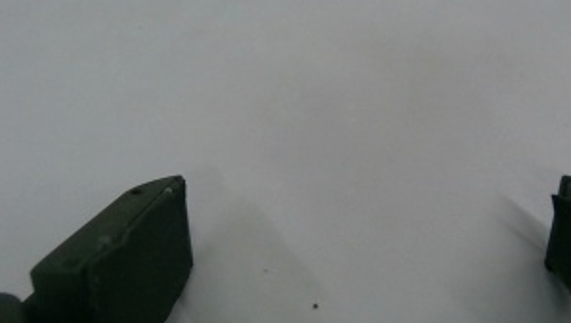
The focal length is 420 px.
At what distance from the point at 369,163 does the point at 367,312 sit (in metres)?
0.038

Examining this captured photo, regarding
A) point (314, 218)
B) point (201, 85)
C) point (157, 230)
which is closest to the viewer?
point (157, 230)

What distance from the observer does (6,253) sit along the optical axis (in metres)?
0.110

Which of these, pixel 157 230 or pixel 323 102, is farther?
pixel 323 102

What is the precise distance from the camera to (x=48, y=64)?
0.458ft

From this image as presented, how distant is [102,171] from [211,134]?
0.030 m

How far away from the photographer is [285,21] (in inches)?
5.42

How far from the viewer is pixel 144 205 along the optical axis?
0.251 feet

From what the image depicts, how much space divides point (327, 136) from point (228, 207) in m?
0.033

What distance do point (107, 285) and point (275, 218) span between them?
48mm

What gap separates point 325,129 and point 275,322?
0.173 feet

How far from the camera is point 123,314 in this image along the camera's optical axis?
0.221 ft

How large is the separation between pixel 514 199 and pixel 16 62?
0.154 m

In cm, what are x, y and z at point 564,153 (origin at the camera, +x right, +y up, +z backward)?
(7.6, 0.2, -10.5)

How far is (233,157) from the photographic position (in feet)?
0.379

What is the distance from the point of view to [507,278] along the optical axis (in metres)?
0.092

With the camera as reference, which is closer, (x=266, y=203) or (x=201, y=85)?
(x=266, y=203)

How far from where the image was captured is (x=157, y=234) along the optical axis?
78 mm

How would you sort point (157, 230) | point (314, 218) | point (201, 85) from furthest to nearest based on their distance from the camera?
point (201, 85) > point (314, 218) > point (157, 230)

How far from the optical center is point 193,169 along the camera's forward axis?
11.5 cm

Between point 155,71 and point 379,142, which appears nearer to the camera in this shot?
point 379,142

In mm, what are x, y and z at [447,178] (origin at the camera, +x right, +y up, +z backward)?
(43, -5, -105)

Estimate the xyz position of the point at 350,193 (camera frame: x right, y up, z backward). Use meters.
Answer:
(0.017, -0.008, -0.107)
